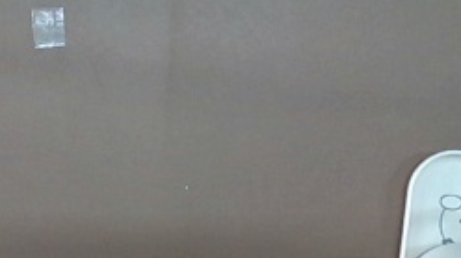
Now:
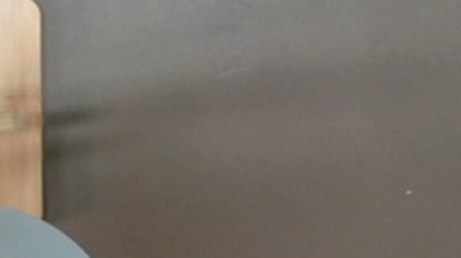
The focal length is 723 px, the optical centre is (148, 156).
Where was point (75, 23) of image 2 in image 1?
out of view
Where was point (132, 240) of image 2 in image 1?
out of view
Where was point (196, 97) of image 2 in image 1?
[11, 62]
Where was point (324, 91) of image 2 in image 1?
[125, 81]
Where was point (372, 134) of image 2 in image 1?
[162, 128]
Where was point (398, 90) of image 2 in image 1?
[191, 93]
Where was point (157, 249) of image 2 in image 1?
out of view
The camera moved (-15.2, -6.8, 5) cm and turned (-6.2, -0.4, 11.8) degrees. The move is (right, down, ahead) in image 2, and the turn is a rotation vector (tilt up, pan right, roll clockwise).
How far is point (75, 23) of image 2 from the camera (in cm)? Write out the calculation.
In image 1: out of view, so can't triangulate
Depth by eye ~ 48.0 cm
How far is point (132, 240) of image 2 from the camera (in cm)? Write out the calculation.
In image 1: out of view, so can't triangulate
Depth by eye ~ 50.8 cm
